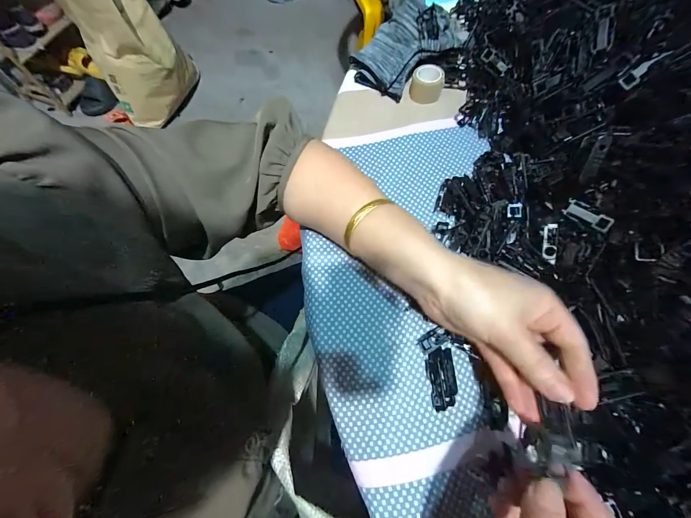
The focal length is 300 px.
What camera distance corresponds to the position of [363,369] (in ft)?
0.852

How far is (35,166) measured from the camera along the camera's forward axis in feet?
0.496

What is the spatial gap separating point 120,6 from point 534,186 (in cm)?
151.0

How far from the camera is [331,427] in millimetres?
597

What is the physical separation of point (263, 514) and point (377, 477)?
0.219 metres

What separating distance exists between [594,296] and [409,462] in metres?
0.212

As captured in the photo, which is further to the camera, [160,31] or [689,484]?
[160,31]

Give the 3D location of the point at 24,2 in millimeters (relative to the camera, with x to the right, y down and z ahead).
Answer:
(-1280, -1021, 1185)

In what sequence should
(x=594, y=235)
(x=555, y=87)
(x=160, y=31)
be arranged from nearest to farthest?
(x=594, y=235), (x=555, y=87), (x=160, y=31)

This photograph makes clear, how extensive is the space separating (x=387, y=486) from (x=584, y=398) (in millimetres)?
155

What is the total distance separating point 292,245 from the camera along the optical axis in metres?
1.166

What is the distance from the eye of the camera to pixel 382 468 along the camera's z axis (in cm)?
23.5

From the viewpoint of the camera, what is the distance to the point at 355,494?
499mm

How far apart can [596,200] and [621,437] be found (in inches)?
7.73

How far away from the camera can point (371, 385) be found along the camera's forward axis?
25.6 cm

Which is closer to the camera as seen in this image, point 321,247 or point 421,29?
point 321,247

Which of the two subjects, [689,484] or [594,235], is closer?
[689,484]

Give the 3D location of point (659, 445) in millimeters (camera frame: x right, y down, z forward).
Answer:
(227, 135, 215)

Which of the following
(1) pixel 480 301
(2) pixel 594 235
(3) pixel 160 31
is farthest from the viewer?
(3) pixel 160 31

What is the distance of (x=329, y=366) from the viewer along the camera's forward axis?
26.1cm

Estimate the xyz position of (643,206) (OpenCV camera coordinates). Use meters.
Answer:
(0.261, -0.046, 0.261)

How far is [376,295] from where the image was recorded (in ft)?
0.927

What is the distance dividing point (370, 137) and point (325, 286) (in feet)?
0.616
